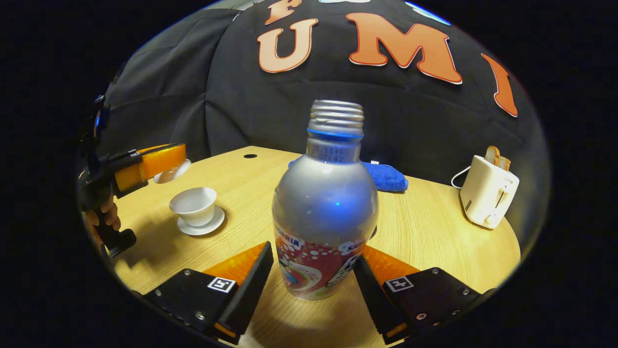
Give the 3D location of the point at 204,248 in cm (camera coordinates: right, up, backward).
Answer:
(-15.1, -12.0, -16.8)

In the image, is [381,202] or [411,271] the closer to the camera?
[411,271]

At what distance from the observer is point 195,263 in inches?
5.45

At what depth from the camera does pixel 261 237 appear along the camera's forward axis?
207mm

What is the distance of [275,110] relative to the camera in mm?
539

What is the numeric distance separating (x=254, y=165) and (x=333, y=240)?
1.473ft

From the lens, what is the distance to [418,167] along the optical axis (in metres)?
0.416

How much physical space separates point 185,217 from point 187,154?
646 millimetres

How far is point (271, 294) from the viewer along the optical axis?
12.3 centimetres

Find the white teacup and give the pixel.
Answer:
(193,206)

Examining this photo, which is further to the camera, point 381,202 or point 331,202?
point 381,202

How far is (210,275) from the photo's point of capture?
6.6 centimetres

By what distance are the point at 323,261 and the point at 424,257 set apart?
19.9cm

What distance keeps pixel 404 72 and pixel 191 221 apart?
0.607 metres

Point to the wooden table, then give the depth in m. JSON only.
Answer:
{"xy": [437, 227], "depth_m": 0.214}

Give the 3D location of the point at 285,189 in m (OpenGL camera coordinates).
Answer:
(-0.012, -0.009, -0.079)

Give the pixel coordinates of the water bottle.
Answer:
(325, 208)

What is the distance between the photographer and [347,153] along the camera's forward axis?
7.2 centimetres

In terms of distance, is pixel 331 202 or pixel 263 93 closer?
pixel 331 202

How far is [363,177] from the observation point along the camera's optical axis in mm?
77

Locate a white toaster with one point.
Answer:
(488, 197)
